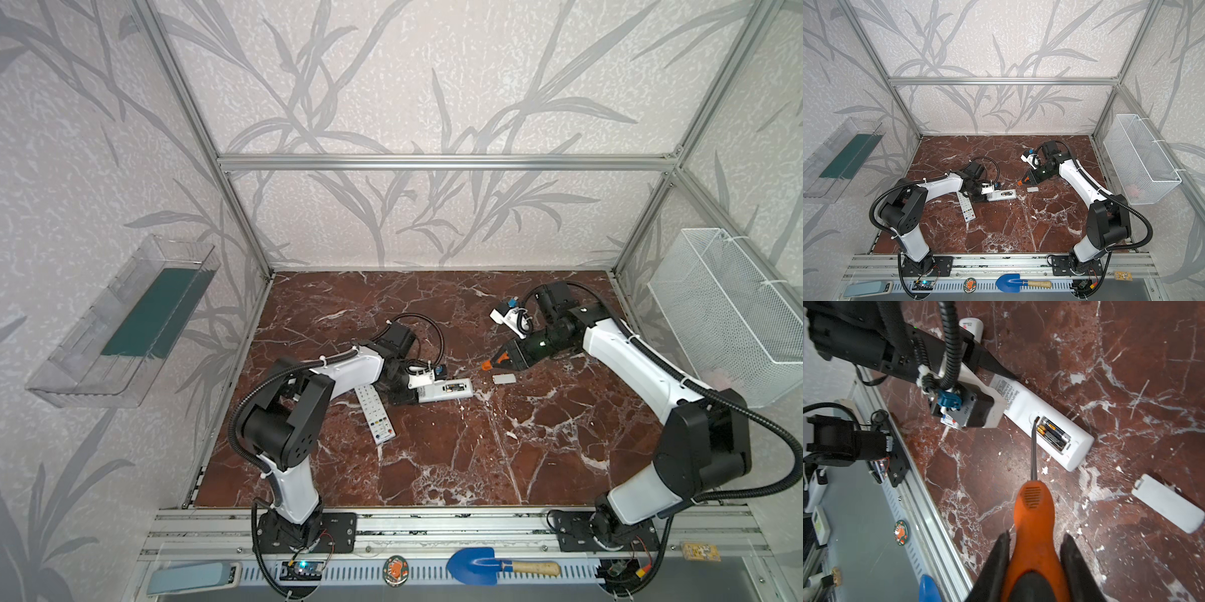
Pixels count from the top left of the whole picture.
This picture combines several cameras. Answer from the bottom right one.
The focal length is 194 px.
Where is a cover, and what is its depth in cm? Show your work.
Position in the image: (1167, 506)
Opposite edges: (1161, 514), (1176, 492)
Size in pixels = sqrt((1176 - 1161)^2 + (514 - 492)^2) = 27 px
True size: about 2.5 cm
Distance from the camera = focal length * true size / size in pixels = 194 * 2.5 / 27 = 18.0 cm
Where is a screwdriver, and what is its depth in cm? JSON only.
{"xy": [1032, 505], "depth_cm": 9.0}
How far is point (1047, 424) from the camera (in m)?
0.250
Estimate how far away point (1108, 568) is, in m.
0.221
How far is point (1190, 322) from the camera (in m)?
0.201
